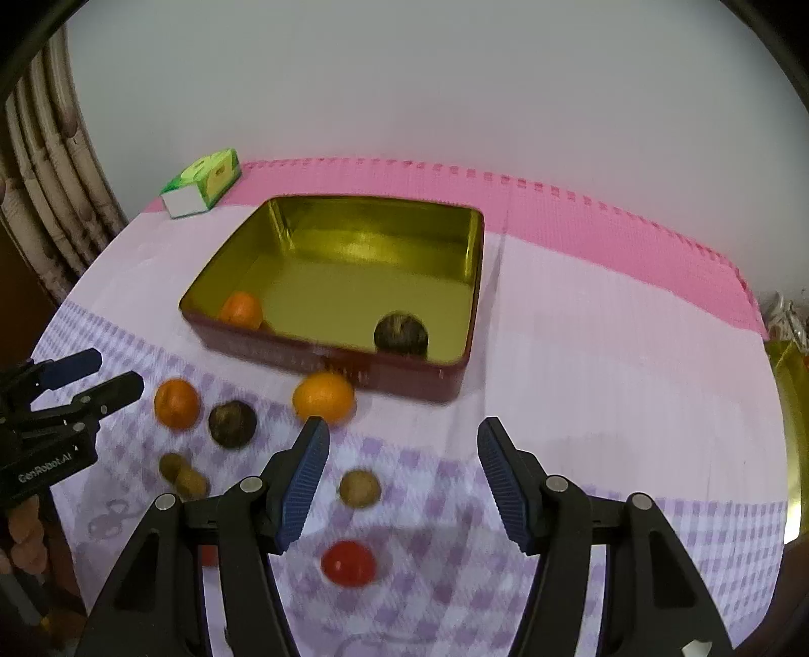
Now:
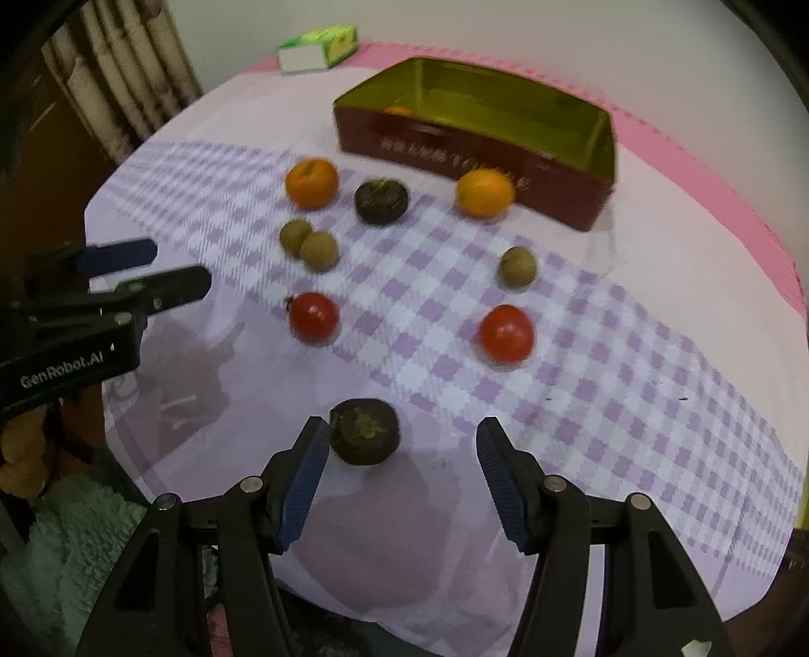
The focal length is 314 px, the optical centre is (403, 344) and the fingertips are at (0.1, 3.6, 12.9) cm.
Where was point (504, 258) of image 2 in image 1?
[340, 488]
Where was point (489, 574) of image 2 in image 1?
out of view
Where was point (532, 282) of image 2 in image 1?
[380, 496]
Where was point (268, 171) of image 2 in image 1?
[149, 375]
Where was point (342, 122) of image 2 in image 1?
[193, 325]
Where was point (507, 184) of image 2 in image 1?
[344, 387]
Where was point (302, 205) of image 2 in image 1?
[173, 428]
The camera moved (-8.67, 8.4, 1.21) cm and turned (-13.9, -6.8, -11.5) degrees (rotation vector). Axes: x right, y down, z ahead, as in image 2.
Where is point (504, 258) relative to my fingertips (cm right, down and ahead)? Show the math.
Match in image 1: (340, 488)
Lens distortion: too large to triangulate
Estimated depth ≈ 17.2 cm
Right of the camera ≈ 6.0 cm
Down from the camera ≈ -5.0 cm
Offset = (right, down, depth) - fingertips = (6.0, -5.0, 17.2) - (0.1, 3.6, 12.9) = (5.9, -8.6, 4.3) cm
Between the fingers? no
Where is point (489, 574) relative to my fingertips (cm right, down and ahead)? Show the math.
Match in image 1: out of view, so can't triangulate
Estimated depth ≈ 12.3 cm
Right of the camera ≈ 4.4 cm
Down from the camera ≈ 11.7 cm
Offset = (right, down, depth) - fingertips = (4.4, 11.7, 12.3) - (0.1, 3.6, 12.9) = (4.3, 8.1, -0.6) cm
Between the fingers? no
